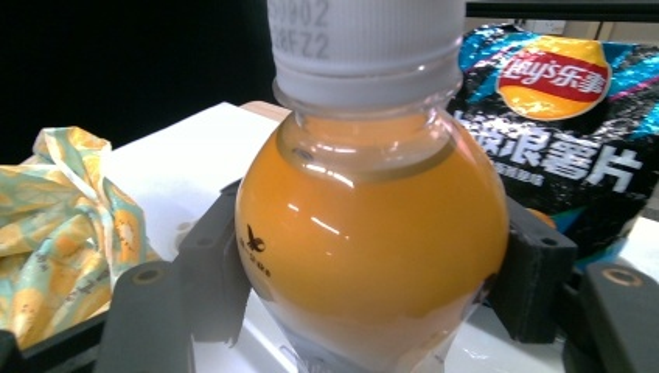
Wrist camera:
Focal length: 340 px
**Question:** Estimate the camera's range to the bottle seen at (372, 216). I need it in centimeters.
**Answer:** Somewhere near 6.0 centimeters.

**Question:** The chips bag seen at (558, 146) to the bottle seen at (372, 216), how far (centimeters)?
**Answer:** That's roughly 18.1 centimeters.

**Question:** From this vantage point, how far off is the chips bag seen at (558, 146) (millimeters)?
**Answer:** The depth is 190 millimeters.

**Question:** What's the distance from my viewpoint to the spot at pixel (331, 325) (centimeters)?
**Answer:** Its depth is about 6.5 centimeters.

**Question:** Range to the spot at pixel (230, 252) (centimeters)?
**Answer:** It's roughly 7.6 centimeters from the lens.

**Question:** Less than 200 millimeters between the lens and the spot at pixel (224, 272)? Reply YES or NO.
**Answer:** YES.

